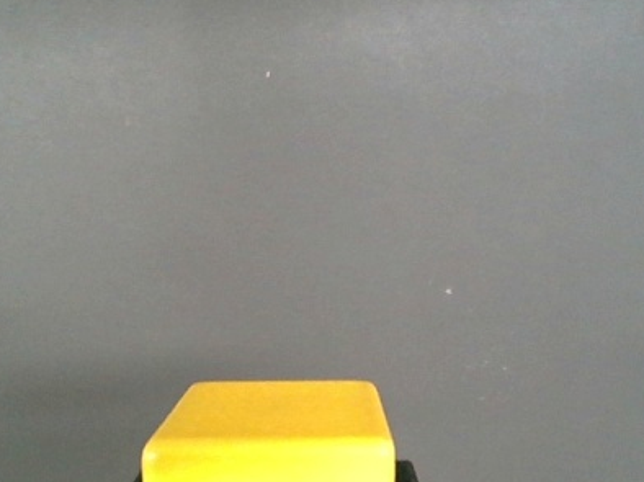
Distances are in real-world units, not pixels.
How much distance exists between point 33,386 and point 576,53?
542 mm

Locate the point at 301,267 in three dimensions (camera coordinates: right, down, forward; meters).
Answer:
(-0.018, 0.023, 0.540)

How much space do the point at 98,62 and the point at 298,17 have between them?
0.543ft

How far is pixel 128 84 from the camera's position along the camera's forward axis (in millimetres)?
519

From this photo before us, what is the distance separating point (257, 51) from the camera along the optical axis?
51.7cm

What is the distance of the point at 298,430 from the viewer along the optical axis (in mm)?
125

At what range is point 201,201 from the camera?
53.2 centimetres

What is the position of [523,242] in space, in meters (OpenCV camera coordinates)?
(0.170, 0.002, 0.540)

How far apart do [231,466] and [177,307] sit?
1.445ft

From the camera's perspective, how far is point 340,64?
51.9 cm

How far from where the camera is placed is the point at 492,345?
21.72 inches

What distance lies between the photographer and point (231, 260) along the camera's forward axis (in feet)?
1.769

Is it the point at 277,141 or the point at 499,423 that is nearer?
the point at 277,141

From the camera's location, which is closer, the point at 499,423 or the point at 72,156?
the point at 72,156

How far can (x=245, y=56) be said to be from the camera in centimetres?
51.7

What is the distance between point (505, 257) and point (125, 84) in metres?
0.348

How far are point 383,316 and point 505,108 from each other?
0.199 m

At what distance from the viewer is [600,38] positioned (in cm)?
51.8

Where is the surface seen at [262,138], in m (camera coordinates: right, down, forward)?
(-0.050, -0.084, 0.526)

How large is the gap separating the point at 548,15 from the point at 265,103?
23.6cm

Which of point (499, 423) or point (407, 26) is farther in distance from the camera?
point (499, 423)
